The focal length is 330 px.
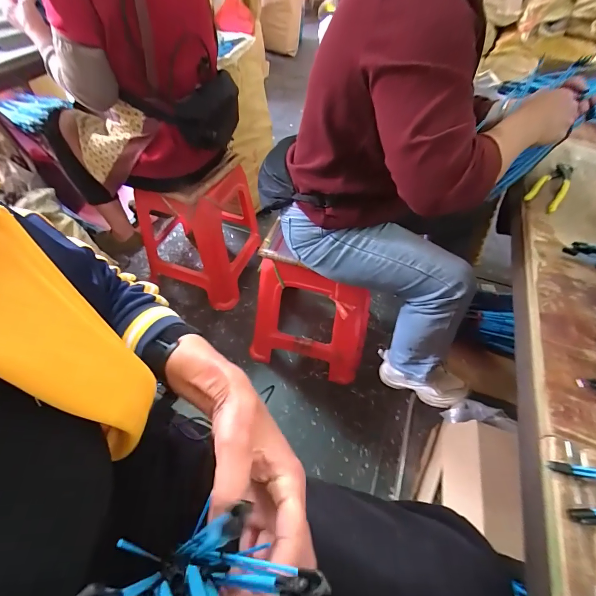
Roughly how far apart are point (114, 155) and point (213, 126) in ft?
0.887

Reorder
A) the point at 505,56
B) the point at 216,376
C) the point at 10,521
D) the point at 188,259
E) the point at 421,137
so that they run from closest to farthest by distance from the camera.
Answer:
the point at 10,521, the point at 216,376, the point at 421,137, the point at 188,259, the point at 505,56

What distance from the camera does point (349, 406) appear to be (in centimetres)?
112.9

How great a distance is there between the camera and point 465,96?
41.2 centimetres

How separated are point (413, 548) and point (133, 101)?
38.26 inches

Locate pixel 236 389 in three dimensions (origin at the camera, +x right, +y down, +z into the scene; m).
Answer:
(-0.051, 0.077, 0.274)

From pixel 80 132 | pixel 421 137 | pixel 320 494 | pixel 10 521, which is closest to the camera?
pixel 10 521

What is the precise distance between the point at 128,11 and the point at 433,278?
30.44 inches

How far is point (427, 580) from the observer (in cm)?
30.8

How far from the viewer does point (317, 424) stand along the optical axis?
42.36 inches

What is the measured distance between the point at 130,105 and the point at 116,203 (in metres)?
0.482

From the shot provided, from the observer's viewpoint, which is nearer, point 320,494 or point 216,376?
point 216,376

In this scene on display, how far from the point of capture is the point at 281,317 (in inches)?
56.01

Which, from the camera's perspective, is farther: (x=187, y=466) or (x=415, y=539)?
(x=187, y=466)

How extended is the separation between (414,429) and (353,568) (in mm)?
674

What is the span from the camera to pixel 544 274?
0.459 metres

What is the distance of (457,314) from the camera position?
27.48 inches

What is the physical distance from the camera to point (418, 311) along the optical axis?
0.732 meters

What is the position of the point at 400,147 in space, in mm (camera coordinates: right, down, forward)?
(136, -200, 437)

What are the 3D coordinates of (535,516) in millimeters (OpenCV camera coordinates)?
(213, 196, 295)

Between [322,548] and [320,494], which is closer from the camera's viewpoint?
[322,548]

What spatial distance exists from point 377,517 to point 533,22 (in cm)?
268.7

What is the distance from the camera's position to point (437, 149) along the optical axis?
0.412 meters
